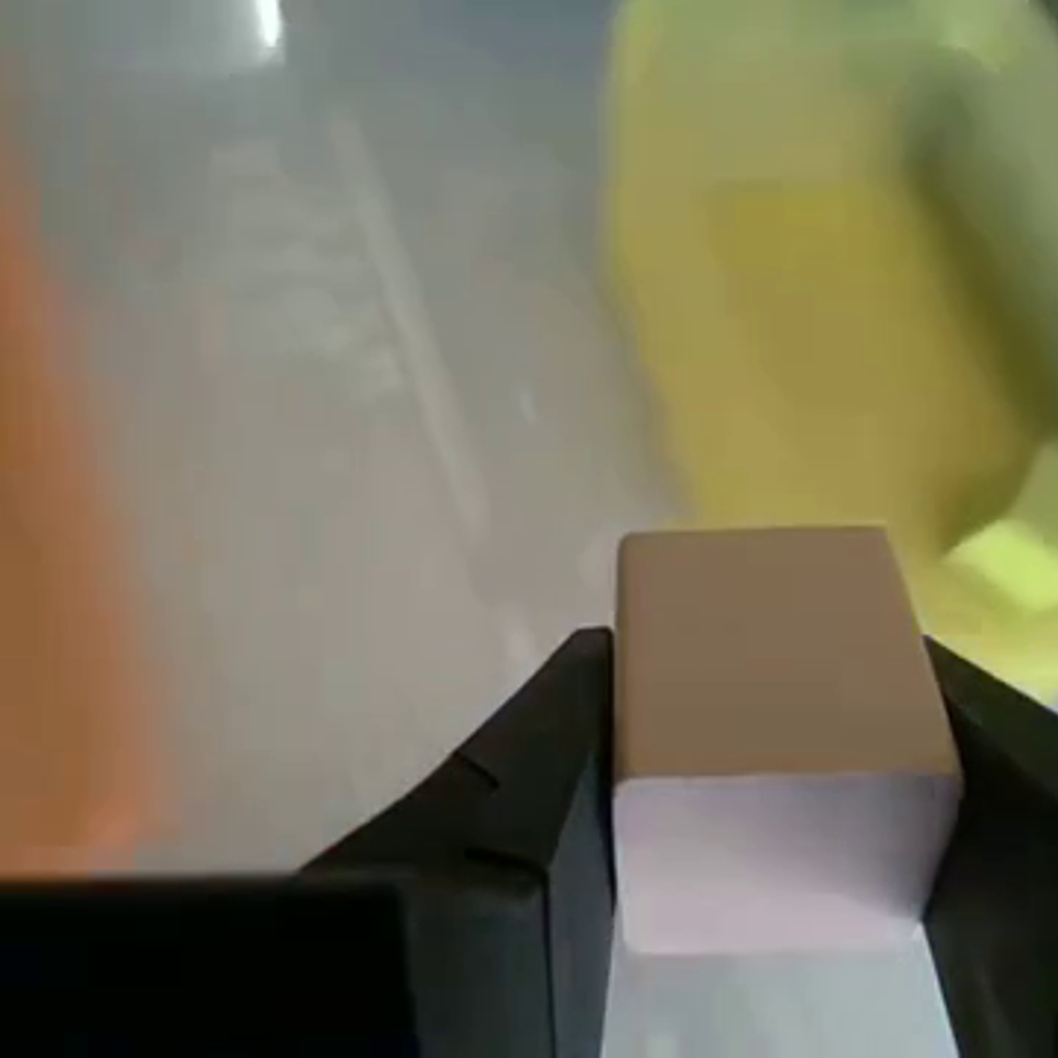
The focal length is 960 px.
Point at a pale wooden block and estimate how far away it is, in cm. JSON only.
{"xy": [786, 789], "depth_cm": 7.9}
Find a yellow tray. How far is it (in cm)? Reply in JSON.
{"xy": [941, 368], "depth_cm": 28.3}
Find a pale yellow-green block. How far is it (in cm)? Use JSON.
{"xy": [1035, 553], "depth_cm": 24.2}
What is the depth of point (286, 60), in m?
0.273
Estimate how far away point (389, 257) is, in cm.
25.8
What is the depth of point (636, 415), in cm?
25.8
